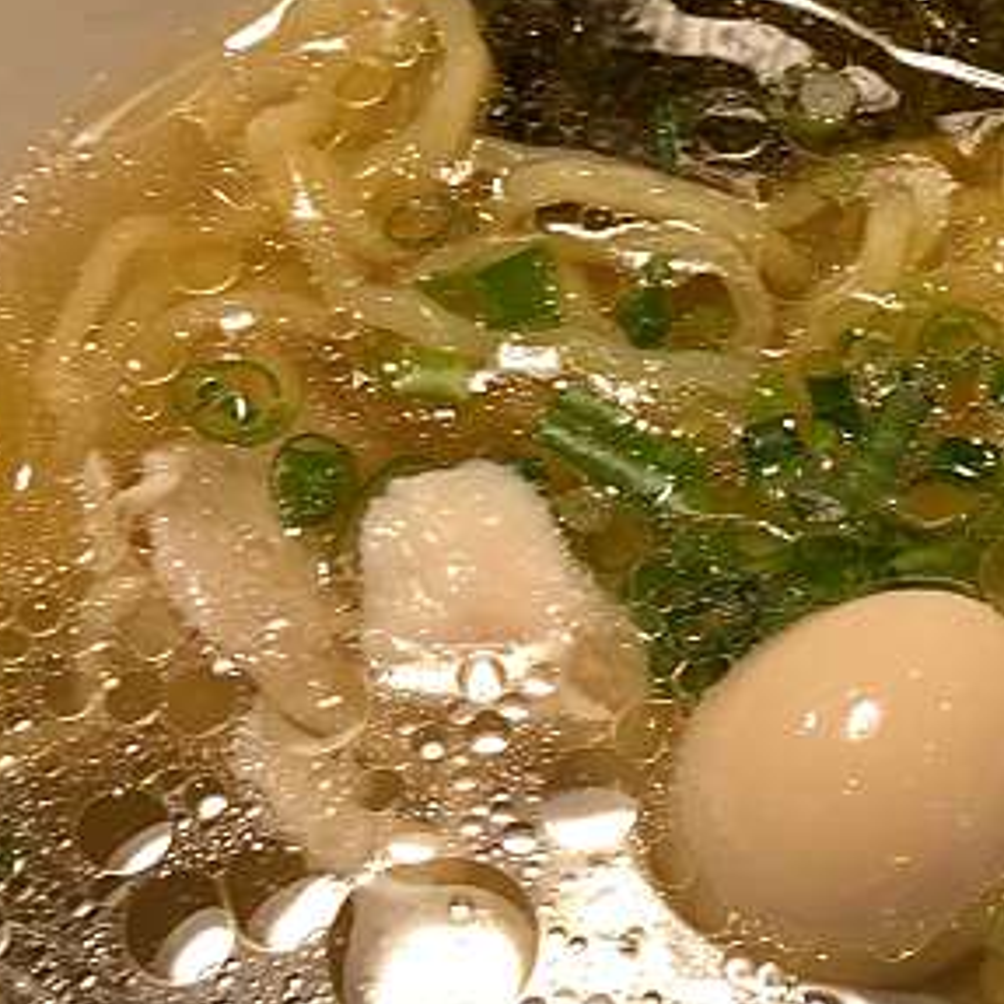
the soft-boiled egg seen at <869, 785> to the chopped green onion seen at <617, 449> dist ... 0.064m
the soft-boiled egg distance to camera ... 0.371m
